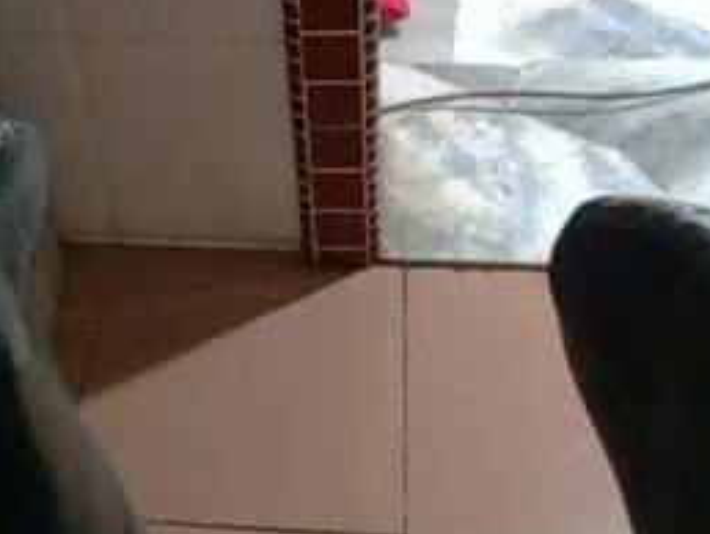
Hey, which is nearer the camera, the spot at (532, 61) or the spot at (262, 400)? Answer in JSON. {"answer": "spot at (262, 400)"}
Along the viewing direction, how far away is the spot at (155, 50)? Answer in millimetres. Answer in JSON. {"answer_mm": 916}
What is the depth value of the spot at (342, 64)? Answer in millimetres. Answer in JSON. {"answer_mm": 906}
